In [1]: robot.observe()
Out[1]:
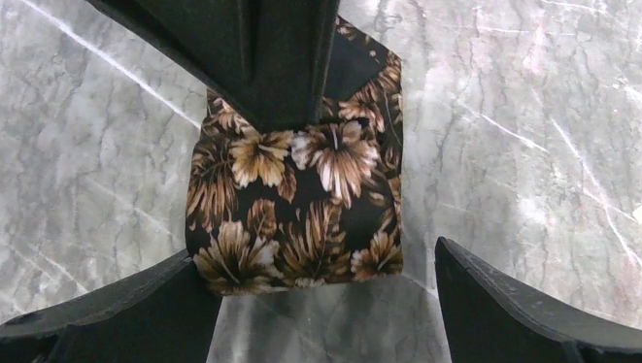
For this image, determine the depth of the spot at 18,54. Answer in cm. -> 18.4 cm
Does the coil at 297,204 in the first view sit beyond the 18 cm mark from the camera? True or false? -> false
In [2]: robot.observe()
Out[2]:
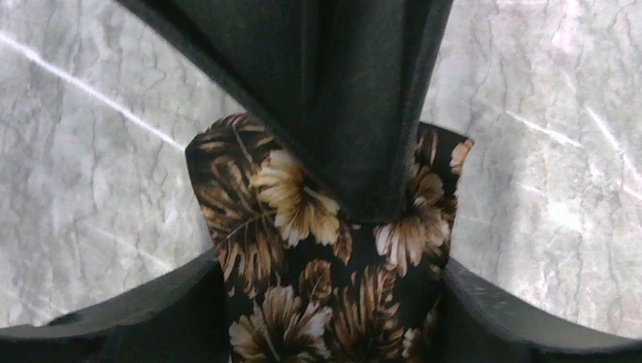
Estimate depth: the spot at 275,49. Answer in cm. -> 8.3 cm
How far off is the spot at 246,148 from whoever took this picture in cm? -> 9.9 cm
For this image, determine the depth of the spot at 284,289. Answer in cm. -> 9.9 cm
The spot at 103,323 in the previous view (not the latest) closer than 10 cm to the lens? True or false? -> true
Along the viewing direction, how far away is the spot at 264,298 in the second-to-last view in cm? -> 16.0 cm
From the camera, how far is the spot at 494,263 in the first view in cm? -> 16.3 cm
